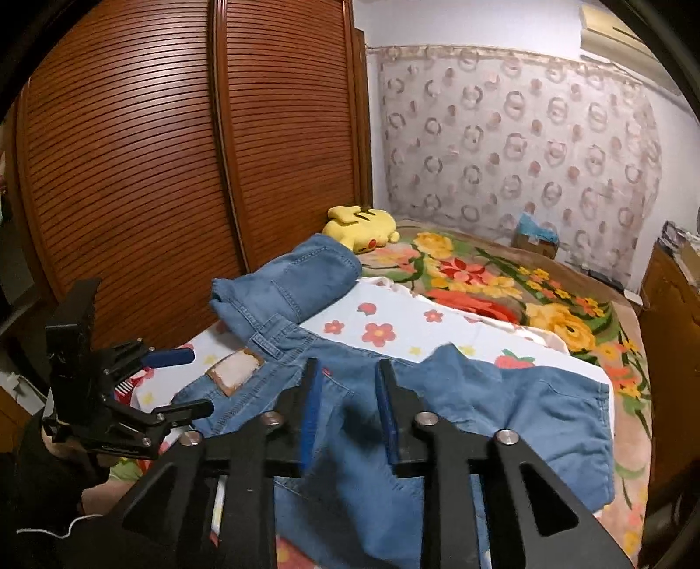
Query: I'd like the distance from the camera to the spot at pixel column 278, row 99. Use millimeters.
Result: 800 mm
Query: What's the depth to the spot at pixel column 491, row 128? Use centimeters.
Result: 141 cm
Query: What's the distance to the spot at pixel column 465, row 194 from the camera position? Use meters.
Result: 1.77 m
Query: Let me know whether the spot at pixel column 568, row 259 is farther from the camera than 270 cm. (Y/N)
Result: N
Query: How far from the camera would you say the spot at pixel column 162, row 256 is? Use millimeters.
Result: 697 mm
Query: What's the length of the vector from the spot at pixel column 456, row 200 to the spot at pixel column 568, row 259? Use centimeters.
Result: 93 cm
